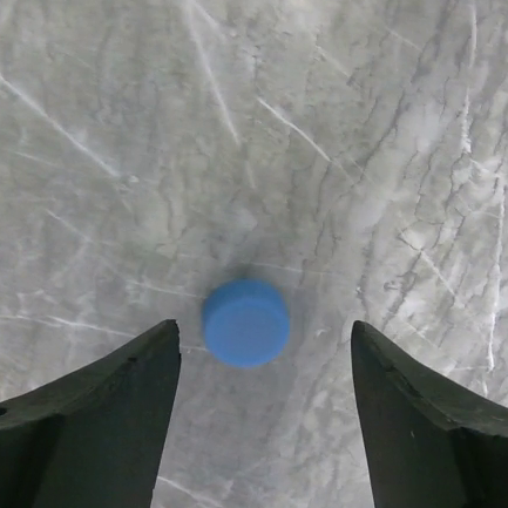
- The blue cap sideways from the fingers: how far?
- left: 0.3 inches
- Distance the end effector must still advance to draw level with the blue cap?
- 0.5 inches
